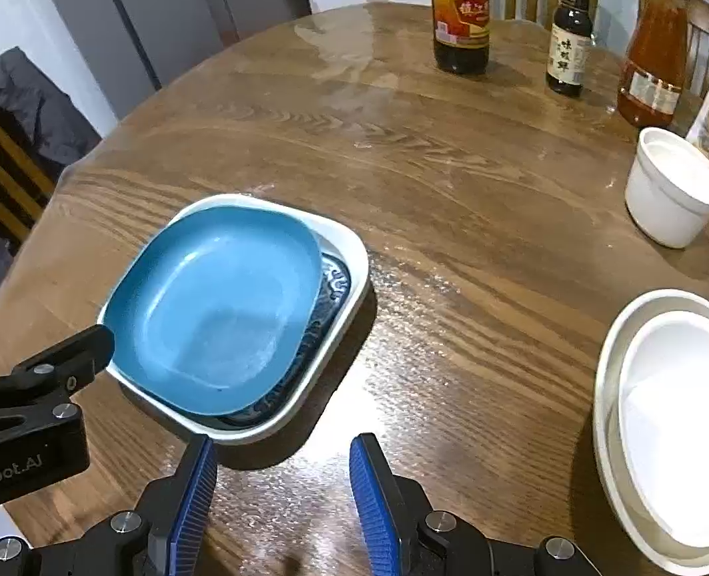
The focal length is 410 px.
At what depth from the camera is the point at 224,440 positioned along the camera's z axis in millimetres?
181

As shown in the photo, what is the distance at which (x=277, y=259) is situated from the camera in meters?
0.25

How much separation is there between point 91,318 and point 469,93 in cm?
41.2

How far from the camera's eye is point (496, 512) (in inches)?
6.94

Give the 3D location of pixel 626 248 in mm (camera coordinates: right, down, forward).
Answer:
(210, -36, 265)

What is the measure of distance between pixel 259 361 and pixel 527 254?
0.622ft

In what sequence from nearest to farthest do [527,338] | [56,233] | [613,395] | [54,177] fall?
[613,395]
[527,338]
[56,233]
[54,177]

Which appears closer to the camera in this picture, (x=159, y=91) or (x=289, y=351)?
(x=289, y=351)

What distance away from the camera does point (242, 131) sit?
377mm

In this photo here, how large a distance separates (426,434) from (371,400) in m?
0.04

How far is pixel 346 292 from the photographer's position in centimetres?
24.1

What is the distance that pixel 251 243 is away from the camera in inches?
10.18

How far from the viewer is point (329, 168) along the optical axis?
32.8 centimetres

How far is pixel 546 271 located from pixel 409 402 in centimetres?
13.1

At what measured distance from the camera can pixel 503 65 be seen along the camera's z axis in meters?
0.43

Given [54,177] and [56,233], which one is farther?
[54,177]

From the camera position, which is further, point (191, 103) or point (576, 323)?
point (191, 103)

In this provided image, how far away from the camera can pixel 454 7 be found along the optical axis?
343mm

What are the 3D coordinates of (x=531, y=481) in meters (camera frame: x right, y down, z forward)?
(0.096, 0.096, 0.184)

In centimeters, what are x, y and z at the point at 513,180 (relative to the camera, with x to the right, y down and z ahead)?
(13.0, -8.8, 30.8)

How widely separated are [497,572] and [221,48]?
4.532ft

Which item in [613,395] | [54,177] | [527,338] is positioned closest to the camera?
[613,395]

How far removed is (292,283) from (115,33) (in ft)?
5.19
